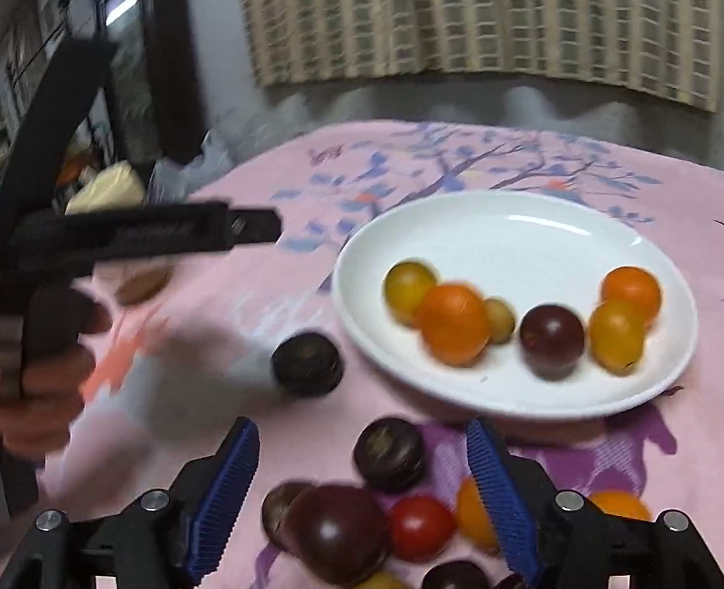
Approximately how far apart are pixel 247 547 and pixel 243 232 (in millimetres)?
146

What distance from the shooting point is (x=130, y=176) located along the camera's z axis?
30.5 centimetres

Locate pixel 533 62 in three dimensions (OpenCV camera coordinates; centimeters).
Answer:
(43.9, -61.1, 82.3)

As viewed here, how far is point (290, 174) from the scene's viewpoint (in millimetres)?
543

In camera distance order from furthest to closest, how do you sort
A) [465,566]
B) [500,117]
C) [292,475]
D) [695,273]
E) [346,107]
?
[346,107]
[500,117]
[695,273]
[292,475]
[465,566]

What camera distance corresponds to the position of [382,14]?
821 millimetres

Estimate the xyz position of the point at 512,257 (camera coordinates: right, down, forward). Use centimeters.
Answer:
(12.2, -3.2, 30.2)

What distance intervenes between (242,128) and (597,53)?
43.11 inches

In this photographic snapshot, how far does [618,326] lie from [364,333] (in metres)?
0.142

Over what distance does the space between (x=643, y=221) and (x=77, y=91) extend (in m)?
0.474

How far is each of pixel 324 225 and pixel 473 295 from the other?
23.0 centimetres

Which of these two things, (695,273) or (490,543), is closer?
(490,543)

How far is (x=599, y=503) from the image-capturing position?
12.0cm

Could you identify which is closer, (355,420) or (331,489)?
(331,489)

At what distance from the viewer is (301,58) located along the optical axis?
1.065 meters

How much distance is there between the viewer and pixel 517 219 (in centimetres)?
33.4

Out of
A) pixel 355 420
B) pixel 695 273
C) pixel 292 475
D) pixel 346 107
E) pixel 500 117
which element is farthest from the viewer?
pixel 346 107

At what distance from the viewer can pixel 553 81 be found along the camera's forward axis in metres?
0.853

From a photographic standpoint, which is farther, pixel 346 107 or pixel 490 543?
pixel 346 107

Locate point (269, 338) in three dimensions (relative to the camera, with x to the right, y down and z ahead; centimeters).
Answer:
(-6.5, 3.1, 27.0)

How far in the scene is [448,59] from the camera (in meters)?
0.824

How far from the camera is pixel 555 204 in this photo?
1.060ft

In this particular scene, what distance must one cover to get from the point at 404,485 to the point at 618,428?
11.9cm
